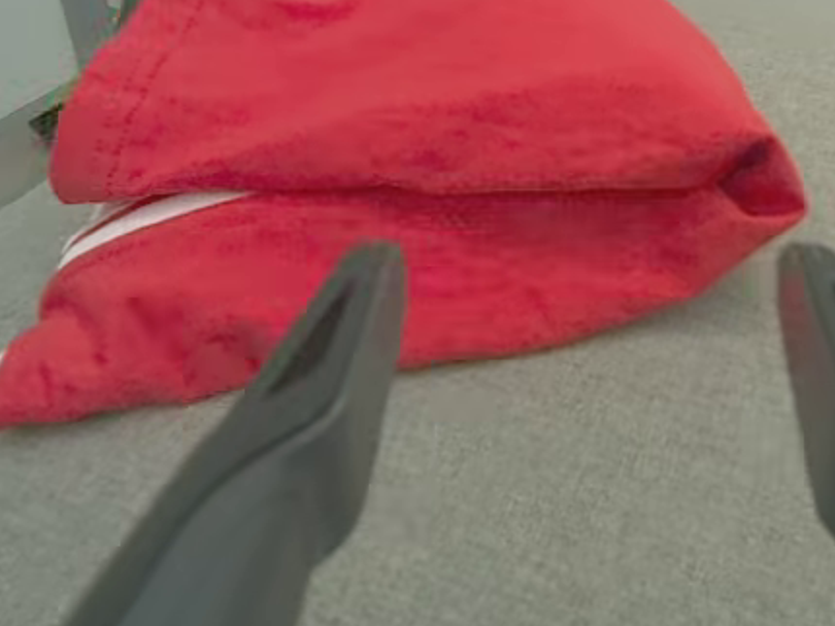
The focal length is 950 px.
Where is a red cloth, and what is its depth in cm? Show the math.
Pixel: (412, 69)
Opposite edges: (54, 188), (740, 86)
Size in pixels = sqrt((740 - 54)^2 + (188 - 86)^2) = 694 px
True size ≈ 18.7 cm
Distance from the camera = focal length * true size / size in pixels = 950 * 18.7 / 694 = 25.6 cm
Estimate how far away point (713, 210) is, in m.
0.254
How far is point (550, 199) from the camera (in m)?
0.258
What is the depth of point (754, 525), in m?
0.223
